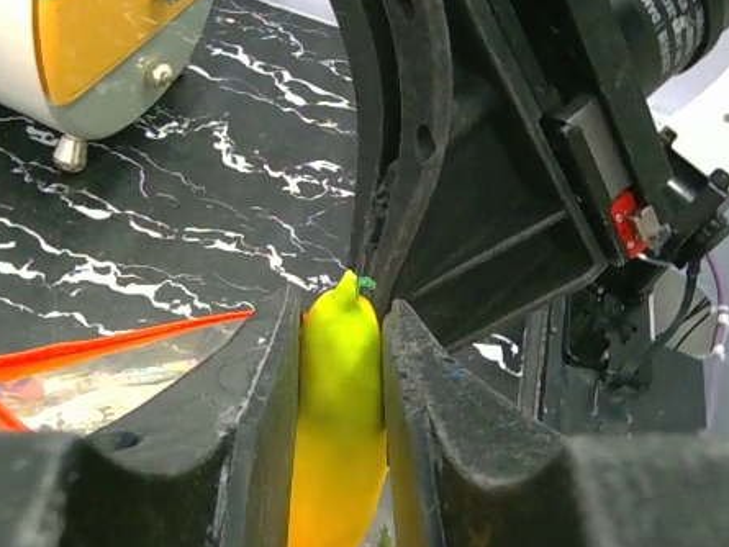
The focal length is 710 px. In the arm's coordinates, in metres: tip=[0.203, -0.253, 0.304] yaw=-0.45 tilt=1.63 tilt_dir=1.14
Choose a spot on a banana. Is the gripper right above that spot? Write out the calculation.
Banana: at (341, 443)
Going straight down, the gripper lands at: (341, 318)
Offset right in the picture ≈ 0.002 m
Offset up in the picture ≈ -0.023 m
Picture right, in the arm's axes = (cos(yaw), sin(yaw)) = (cos(-0.45), sin(-0.45)) = (0.900, -0.435)
Picture up, in the arm's axes = (-sin(yaw), cos(yaw)) = (0.435, 0.900)
Move = offset right * picture right + offset up * picture up = 0.002 * (0.900, -0.435) + (-0.023) * (0.435, 0.900) = (-0.008, -0.022) m
Target = tip + move = (0.203, -0.253) + (-0.008, -0.022) = (0.195, -0.275) m
Length of the move = sqrt((-0.008)^2 + (-0.022)^2) = 0.023 m
Lined up (within 0.02 m)? 0.023 >= 0.02, so no
